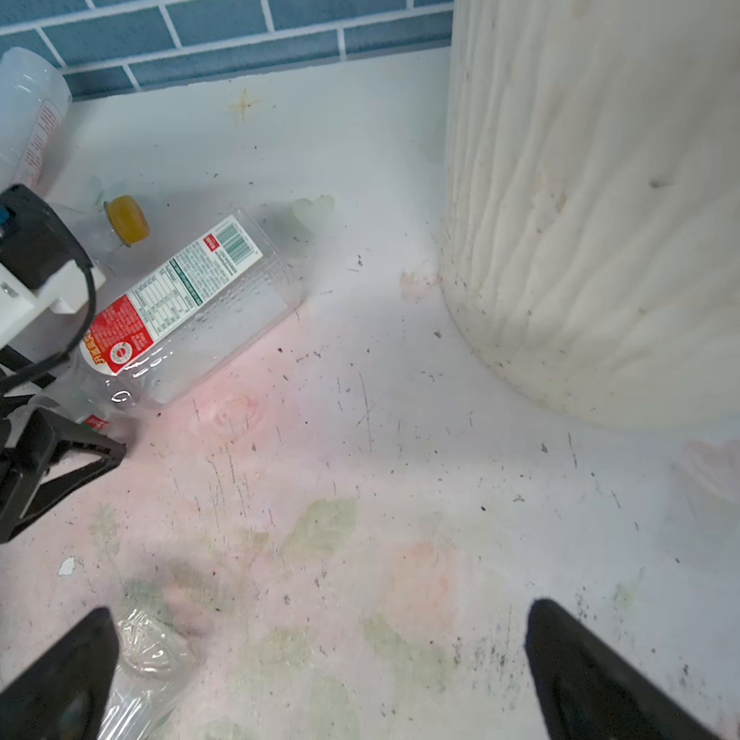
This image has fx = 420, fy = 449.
Fingertips to the red-and-white label @ 189,307: how far (m)?
0.194
